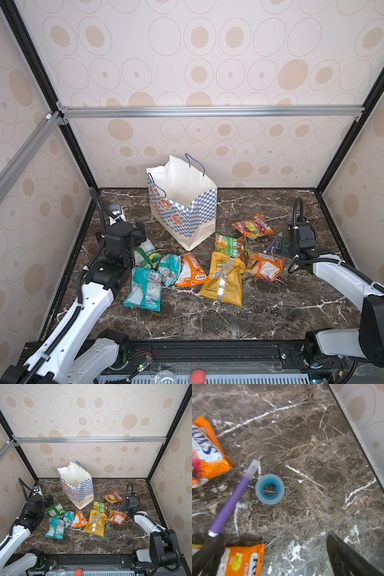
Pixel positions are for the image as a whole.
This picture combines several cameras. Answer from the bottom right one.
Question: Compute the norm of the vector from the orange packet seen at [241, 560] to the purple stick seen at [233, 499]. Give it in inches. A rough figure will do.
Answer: Straight line: 3 inches.

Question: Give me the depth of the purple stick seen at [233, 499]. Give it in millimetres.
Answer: Approximately 167 millimetres.

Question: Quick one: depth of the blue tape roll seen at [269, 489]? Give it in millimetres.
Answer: The camera is 196 millimetres from the blue tape roll seen at [269, 489].

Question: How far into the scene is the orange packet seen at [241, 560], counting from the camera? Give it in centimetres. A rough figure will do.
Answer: That's 14 centimetres.

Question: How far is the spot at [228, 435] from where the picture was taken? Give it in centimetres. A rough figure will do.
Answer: It's about 21 centimetres away.

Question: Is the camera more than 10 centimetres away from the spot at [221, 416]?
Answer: Yep.

